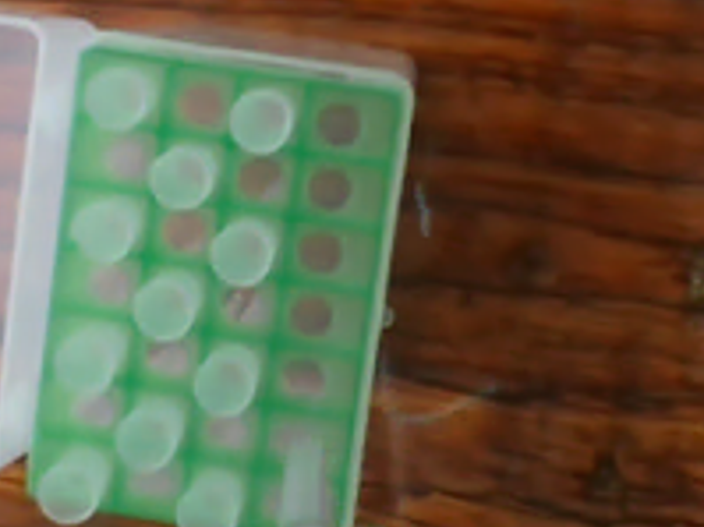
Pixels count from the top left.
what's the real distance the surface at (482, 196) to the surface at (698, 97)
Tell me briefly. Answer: roughly 7.8 cm
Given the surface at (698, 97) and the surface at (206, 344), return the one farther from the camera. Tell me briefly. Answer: The surface at (698, 97), it's more distant.
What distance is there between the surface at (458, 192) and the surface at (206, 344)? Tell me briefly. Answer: Just about 15.2 cm.
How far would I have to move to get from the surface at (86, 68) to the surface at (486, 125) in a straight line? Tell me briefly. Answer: Roughly 17.3 cm.
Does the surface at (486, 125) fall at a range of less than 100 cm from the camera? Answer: Yes
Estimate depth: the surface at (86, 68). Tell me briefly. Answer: Its depth is about 40.0 cm.
